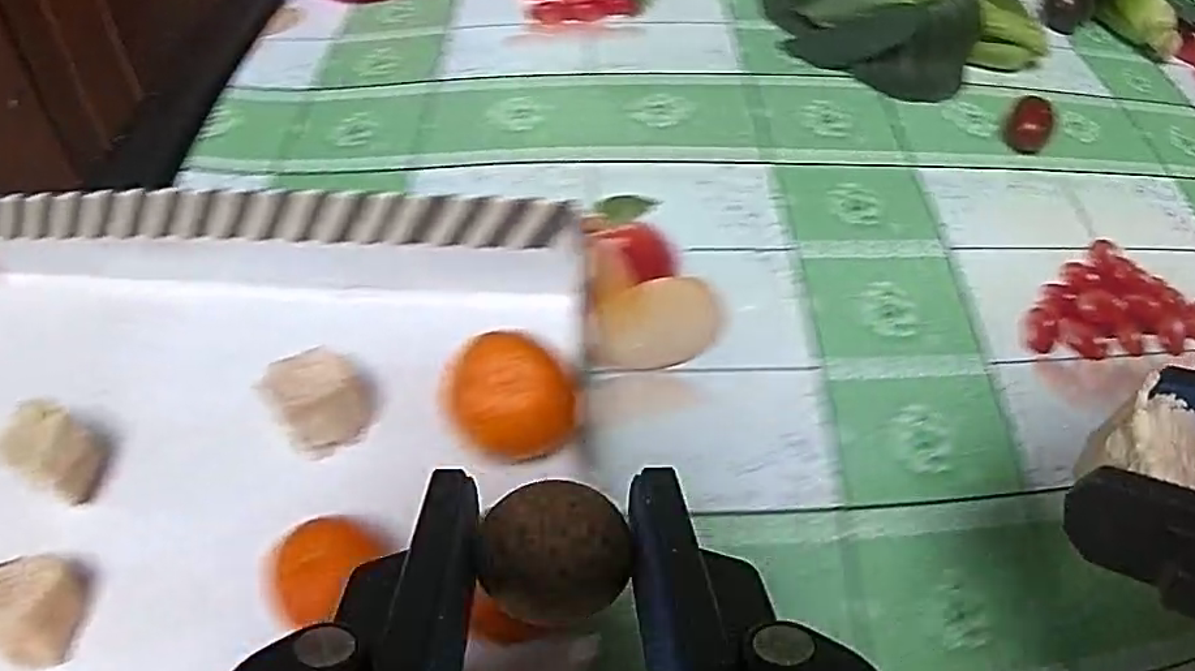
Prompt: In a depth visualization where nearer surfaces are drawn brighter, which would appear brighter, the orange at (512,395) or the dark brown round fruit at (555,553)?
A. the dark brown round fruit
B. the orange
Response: A

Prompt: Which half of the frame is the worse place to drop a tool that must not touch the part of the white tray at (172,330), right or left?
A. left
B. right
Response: A

